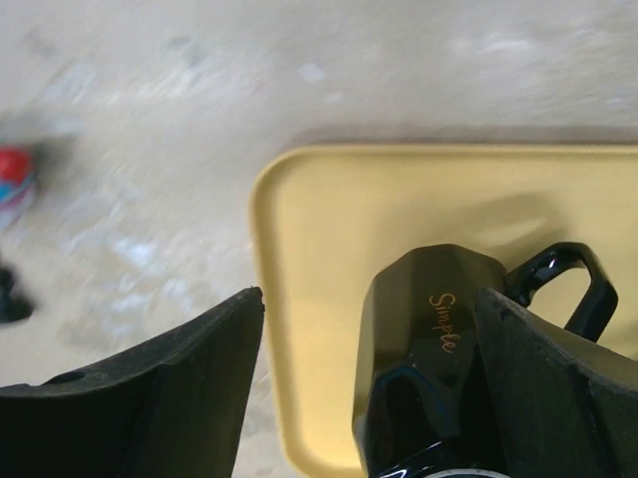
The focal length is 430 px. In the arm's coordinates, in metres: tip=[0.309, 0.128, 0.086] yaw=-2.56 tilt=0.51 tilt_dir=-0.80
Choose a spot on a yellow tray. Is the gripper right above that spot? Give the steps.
Yellow tray: pixel (356, 203)
Where the gripper would land: (383, 250)
Error right in the image ≈ -0.013 m
Error up in the image ≈ 0.024 m
Image right, in the arm's axes = (cos(yaw), sin(yaw)) = (cos(-2.56), sin(-2.56)) = (-0.836, -0.549)
Image up, in the arm's axes = (-sin(yaw), cos(yaw)) = (0.549, -0.836)
Move = error right × image right + error up × image up = -0.013 × (-0.836, -0.549) + 0.024 × (0.549, -0.836) = (0.024, -0.013) m
Target = tip + move = (0.309, 0.128) + (0.024, -0.013) = (0.333, 0.115) m
Length of the move = √(0.024² + (-0.013)²) = 0.027 m
Lined up (within 0.02 m)? 0.027 ≥ 0.02, so no
